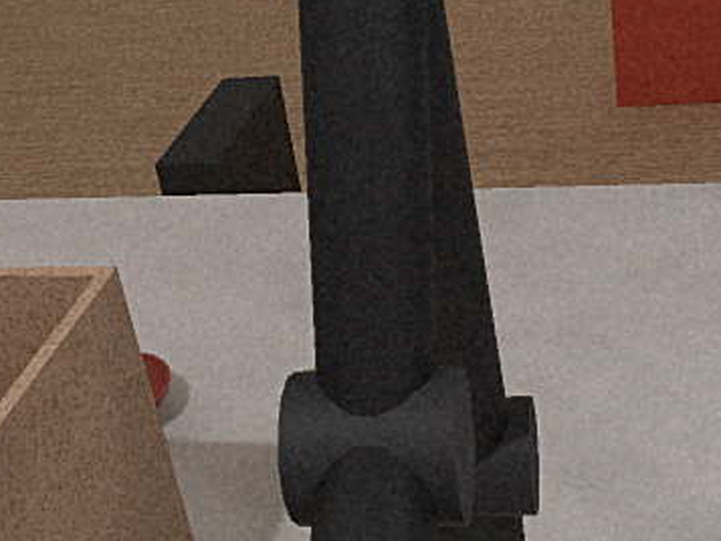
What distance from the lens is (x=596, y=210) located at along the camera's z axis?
46.10 inches

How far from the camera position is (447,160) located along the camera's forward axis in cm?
49.4

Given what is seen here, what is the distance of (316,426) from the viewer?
45.0 cm

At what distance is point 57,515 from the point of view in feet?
2.247

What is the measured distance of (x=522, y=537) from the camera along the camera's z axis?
0.646 metres

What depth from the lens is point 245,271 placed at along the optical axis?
3.851ft

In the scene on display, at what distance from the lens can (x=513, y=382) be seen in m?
0.976
